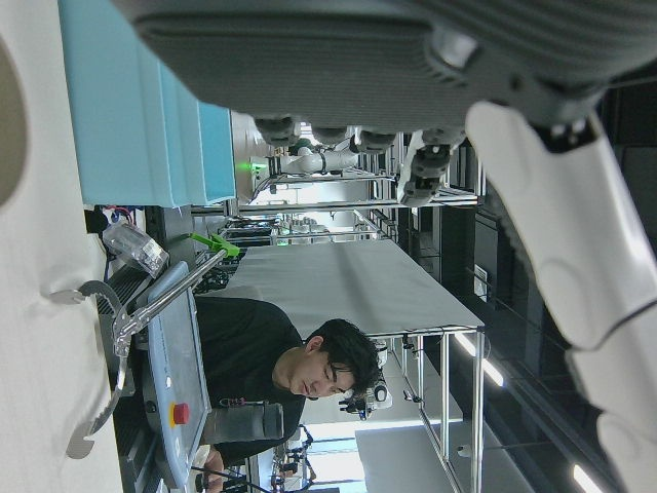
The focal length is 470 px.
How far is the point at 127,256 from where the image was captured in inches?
28.29

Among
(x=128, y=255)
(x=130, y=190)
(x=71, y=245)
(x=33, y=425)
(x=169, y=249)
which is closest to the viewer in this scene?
(x=33, y=425)

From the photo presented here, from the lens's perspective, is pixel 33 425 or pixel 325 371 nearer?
pixel 33 425

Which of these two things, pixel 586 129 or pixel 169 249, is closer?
pixel 586 129

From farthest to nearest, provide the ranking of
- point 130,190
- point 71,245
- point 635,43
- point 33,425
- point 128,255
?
point 128,255 → point 130,190 → point 71,245 → point 33,425 → point 635,43

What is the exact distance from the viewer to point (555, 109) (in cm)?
7.2

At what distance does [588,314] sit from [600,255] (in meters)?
0.011

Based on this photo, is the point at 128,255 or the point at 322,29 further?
the point at 128,255

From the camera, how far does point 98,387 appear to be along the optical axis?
18.73 inches

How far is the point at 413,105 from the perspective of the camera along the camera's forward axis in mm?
91

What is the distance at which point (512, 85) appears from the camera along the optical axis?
76 mm

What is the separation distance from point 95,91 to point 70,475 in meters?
0.348

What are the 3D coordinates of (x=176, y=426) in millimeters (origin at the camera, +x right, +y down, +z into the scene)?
(-218, 257, 670)

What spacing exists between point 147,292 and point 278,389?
31.64 inches

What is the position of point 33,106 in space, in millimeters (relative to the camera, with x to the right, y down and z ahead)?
(-243, -113, 387)

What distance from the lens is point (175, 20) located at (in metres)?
0.074

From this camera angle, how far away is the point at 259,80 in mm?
86

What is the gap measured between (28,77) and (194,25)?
1.290 feet

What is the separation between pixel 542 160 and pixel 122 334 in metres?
0.494

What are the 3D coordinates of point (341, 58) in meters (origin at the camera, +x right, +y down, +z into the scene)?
(0.002, -0.031, 0.079)

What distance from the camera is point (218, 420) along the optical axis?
1.004m

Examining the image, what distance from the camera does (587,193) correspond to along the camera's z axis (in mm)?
76

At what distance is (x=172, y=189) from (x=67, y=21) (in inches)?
7.07
